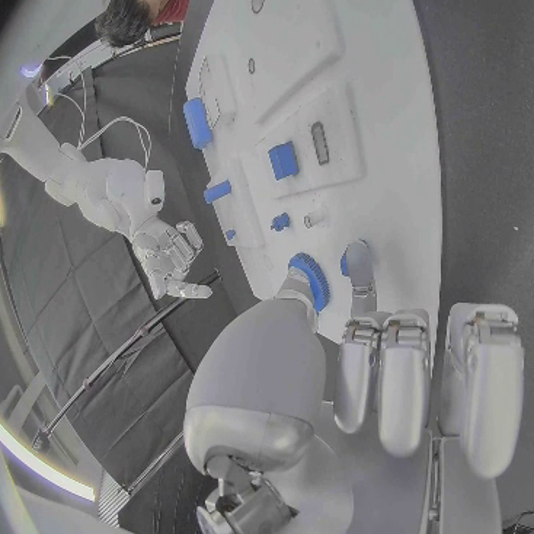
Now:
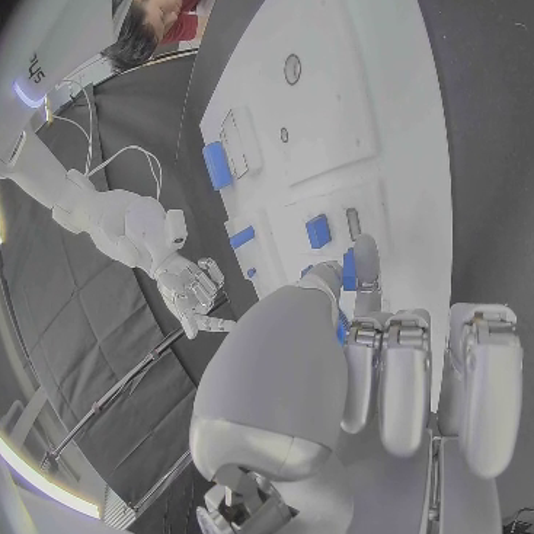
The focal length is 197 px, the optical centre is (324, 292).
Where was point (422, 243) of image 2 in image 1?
[400, 150]
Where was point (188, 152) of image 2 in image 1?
[177, 121]
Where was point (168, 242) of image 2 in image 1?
[146, 203]
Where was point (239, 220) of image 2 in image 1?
[218, 176]
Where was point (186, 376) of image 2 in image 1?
[181, 357]
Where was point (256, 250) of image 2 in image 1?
[234, 207]
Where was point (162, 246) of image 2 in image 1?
[140, 208]
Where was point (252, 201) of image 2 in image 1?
[229, 153]
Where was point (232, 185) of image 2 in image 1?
[212, 142]
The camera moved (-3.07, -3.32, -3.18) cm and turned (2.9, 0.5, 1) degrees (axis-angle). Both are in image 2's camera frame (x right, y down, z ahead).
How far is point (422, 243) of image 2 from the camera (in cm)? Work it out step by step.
In image 1: (400, 150)
Lens distortion: too large to triangulate
Depth ≈ 13.4 cm
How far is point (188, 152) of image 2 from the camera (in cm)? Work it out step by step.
In image 1: (177, 121)
Lens distortion: too large to triangulate
Depth ≈ 41.8 cm
